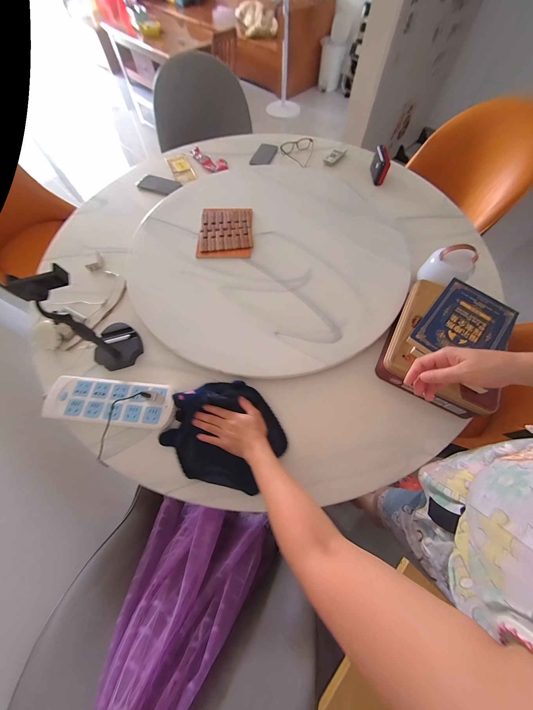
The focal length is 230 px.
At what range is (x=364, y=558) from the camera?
0.24 metres

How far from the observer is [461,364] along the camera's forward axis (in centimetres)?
32.9

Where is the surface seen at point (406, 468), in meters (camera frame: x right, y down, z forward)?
(0.283, 0.230, 0.467)

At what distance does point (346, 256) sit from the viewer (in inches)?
25.53

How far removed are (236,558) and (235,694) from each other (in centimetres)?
16.2

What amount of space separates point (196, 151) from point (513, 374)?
3.964ft

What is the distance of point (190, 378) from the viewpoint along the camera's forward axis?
1.770 feet

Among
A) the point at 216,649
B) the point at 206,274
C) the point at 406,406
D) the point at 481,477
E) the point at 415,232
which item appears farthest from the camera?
the point at 415,232

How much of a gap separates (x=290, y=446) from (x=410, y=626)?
0.31 m

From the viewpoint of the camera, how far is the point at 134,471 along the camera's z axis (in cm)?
44.7

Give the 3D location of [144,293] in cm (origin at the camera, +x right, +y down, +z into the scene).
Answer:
(-31.7, -15.9, 59.8)

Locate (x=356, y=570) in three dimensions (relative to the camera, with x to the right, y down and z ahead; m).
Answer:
(0.089, 0.213, 0.228)

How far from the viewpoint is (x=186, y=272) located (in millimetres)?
628

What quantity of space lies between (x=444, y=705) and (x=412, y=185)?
116.7 centimetres

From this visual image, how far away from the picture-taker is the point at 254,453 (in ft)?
1.39

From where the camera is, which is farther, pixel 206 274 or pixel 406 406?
pixel 206 274

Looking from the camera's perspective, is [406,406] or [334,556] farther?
[406,406]

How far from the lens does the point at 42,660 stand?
0.32m

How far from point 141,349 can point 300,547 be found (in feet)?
1.68

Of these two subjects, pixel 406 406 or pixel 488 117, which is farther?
pixel 488 117

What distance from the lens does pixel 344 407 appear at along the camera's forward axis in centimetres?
51.5

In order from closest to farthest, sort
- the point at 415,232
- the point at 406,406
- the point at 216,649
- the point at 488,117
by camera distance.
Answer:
the point at 216,649 < the point at 406,406 < the point at 415,232 < the point at 488,117

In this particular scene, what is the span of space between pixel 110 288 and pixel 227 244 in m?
0.35
